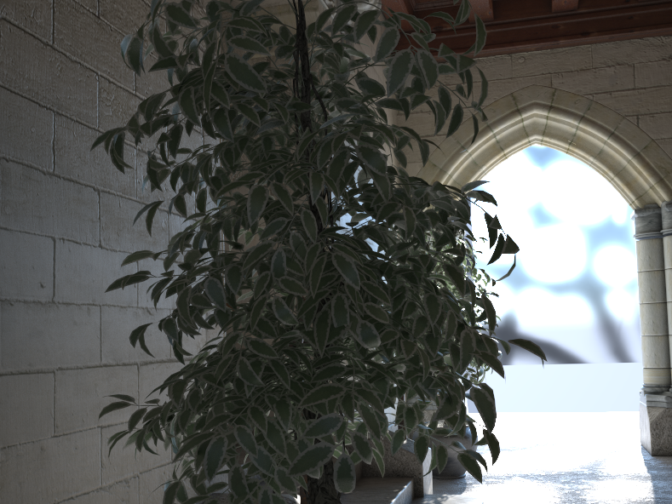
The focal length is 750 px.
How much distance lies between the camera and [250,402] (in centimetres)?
114

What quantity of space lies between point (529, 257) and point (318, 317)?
253 inches

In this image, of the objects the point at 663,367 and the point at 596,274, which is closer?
the point at 663,367

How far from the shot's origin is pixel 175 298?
2.11 m

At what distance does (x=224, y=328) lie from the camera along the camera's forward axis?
3.83ft

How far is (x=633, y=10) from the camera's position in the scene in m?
5.31

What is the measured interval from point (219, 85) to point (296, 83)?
254 mm

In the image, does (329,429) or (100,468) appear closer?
(329,429)

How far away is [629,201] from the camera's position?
18.1 ft

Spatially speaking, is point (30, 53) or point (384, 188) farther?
point (30, 53)

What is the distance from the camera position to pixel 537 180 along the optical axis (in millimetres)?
7328

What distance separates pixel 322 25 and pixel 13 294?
778 millimetres

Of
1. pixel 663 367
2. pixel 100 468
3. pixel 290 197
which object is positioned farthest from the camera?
pixel 663 367

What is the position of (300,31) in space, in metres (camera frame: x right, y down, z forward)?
(-0.06, -0.40, 1.38)

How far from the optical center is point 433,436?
4.46 m

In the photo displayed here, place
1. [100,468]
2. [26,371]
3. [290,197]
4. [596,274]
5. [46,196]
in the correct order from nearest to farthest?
[290,197]
[26,371]
[46,196]
[100,468]
[596,274]

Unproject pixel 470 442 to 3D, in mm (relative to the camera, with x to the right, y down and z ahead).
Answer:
(809, 1144, 4470)

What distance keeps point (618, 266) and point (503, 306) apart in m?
1.13

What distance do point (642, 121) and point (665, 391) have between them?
191cm

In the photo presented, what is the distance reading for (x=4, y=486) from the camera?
1394 mm

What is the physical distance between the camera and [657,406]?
203 inches

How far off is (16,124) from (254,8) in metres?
0.57

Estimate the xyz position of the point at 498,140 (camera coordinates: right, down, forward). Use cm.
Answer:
(123, -85, 574)
